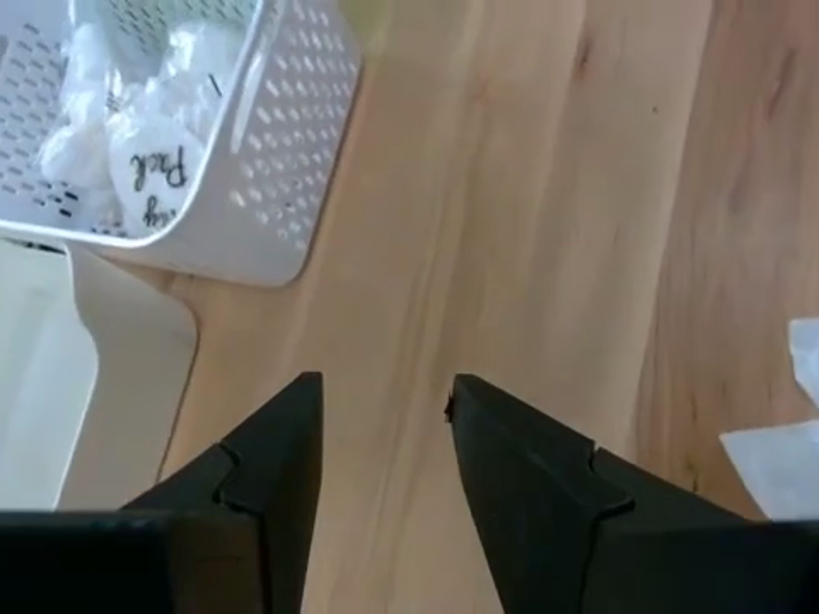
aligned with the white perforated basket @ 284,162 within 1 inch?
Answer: No
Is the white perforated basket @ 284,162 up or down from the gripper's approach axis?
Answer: It's up.
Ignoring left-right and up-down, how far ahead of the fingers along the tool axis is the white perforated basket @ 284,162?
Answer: The white perforated basket @ 284,162: 130 millimeters.
